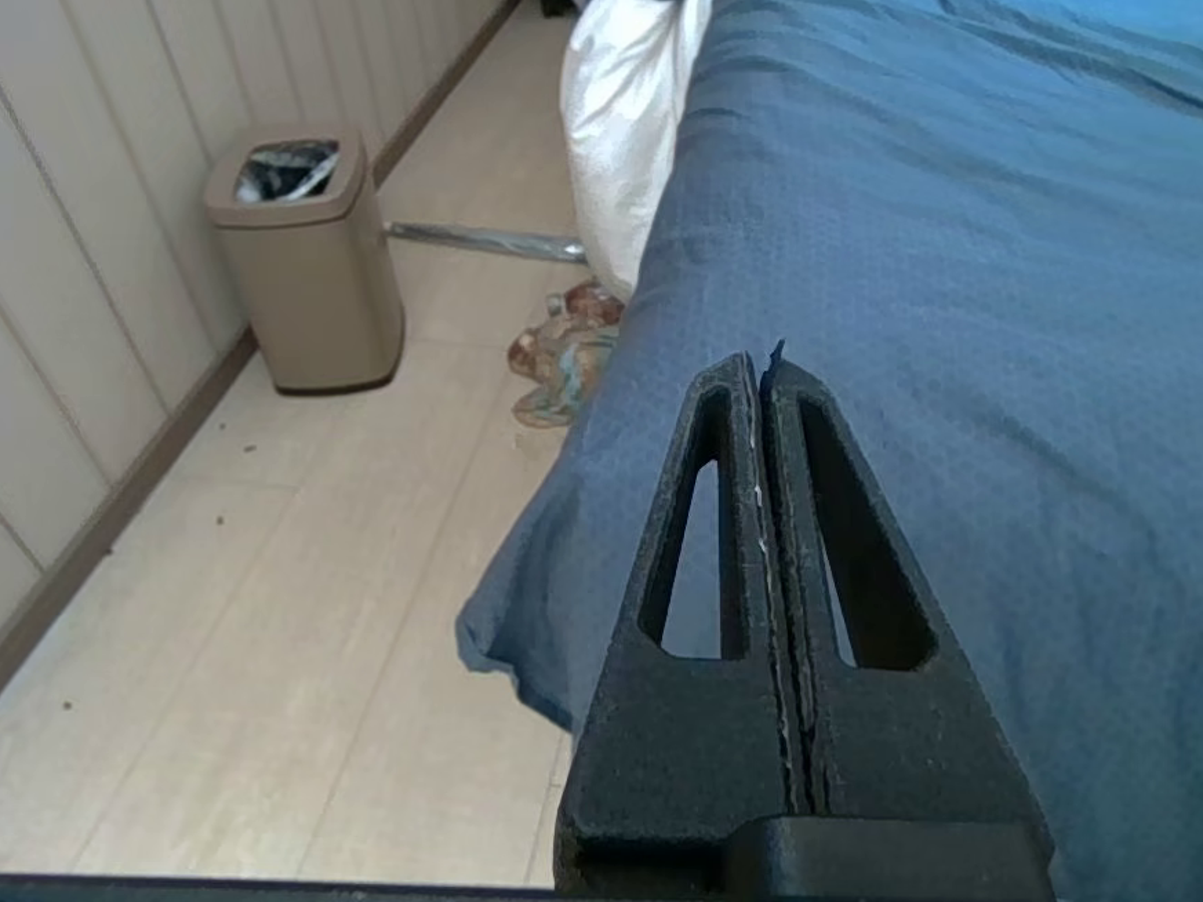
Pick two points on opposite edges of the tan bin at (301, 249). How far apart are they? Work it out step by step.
True size ≈ 32.0 cm
Edges: (273, 127), (335, 391)
Apparent size = √((335 - 273)² + (391 - 127)²) = 271 px
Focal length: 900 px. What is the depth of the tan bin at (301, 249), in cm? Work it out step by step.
Distance = focal length · true size / apparent size = 900 · 32.0 / 271 = 106.3 cm
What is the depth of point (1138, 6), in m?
0.68
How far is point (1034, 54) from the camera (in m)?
0.61
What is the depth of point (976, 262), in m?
0.44
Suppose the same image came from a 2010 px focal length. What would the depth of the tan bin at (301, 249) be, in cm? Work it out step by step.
Distance = focal length · true size / apparent size = 2010 · 32.0 / 271 = 237.3 cm
